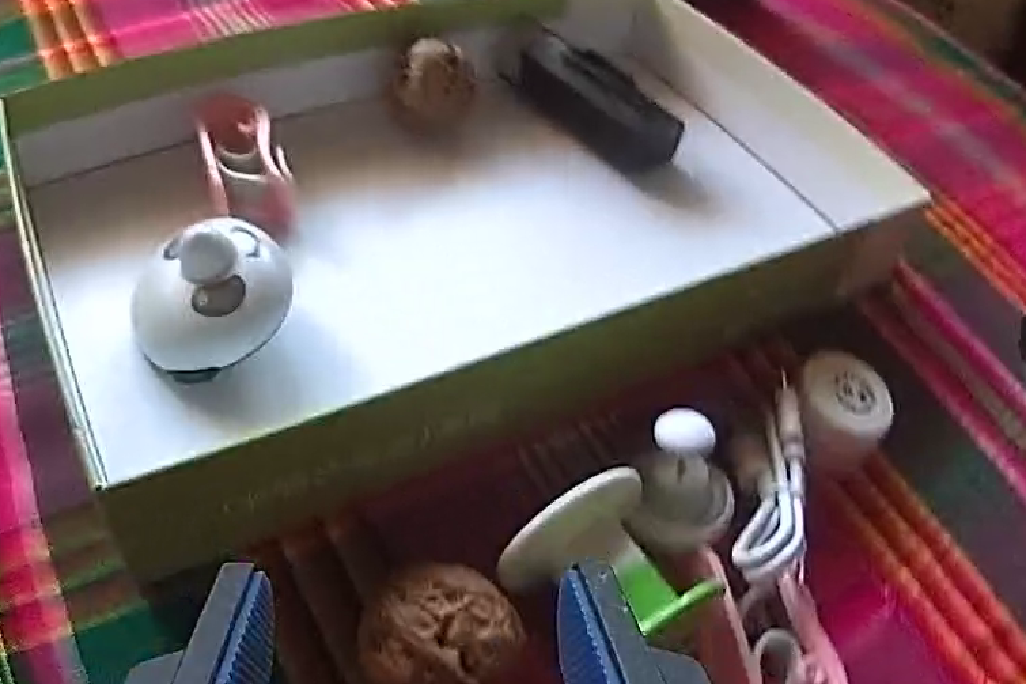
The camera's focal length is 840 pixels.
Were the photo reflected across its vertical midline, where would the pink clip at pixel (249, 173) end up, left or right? right
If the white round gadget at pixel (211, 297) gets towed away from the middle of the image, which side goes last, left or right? right
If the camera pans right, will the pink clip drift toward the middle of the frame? no
